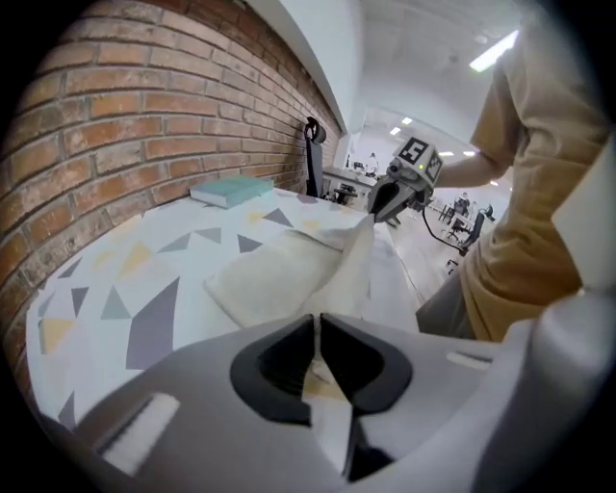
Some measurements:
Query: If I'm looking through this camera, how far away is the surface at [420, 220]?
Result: 11.8 feet.
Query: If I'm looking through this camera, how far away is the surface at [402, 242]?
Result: 7.2 feet.
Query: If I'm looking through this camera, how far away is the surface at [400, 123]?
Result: 10.1 feet.
